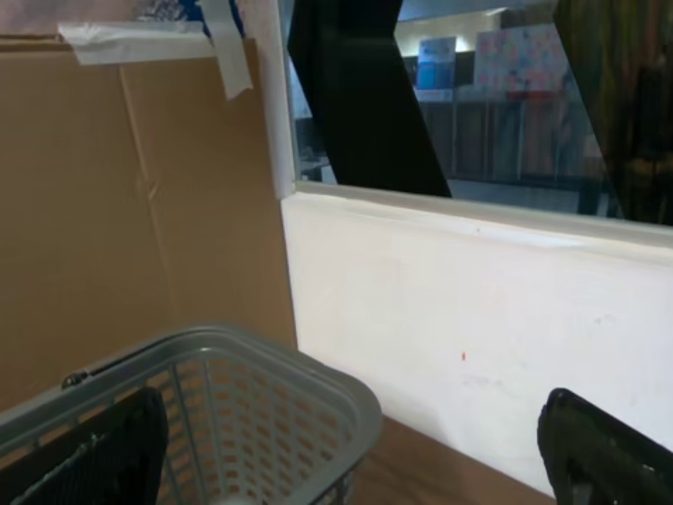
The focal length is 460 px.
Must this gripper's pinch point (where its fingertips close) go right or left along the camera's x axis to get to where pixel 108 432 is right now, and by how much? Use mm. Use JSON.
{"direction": "left", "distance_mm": 41}

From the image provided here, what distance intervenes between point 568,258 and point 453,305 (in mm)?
170

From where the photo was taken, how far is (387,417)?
77.5 centimetres

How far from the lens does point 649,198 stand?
1.492 ft

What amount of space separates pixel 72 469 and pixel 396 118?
61.9 cm

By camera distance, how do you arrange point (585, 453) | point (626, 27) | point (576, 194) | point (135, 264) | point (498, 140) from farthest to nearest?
1. point (135, 264)
2. point (498, 140)
3. point (576, 194)
4. point (626, 27)
5. point (585, 453)

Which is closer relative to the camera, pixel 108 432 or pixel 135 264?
pixel 108 432

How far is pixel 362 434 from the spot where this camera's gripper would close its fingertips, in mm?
293

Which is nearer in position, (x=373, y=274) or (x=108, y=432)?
(x=108, y=432)

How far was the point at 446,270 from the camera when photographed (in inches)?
24.20

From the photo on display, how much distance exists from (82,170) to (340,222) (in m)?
0.359

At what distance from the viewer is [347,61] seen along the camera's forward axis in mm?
663

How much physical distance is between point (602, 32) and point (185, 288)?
606 millimetres

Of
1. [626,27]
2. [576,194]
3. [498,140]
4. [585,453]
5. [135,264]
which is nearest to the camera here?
[585,453]

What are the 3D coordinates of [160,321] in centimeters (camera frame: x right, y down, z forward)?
(-25.2, 10.0, 65.9)

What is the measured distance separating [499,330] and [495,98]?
0.289 m

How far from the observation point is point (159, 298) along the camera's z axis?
0.651 m

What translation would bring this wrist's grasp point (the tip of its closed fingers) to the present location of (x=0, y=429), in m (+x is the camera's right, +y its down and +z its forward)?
(-0.301, 0.124, 0.315)

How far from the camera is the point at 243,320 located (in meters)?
0.773

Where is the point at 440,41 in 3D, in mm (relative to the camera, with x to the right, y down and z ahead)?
(129, -261, 557)

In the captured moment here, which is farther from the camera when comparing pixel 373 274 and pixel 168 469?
pixel 373 274

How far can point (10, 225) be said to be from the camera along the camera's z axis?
1.654 ft

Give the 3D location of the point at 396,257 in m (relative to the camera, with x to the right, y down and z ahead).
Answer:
(0.088, 0.007, 0.667)

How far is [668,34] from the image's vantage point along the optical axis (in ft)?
1.337

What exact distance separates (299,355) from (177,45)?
0.439 m

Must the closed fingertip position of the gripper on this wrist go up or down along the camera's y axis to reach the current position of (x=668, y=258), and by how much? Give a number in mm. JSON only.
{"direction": "up", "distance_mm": 28}

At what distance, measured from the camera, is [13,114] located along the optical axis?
488 mm
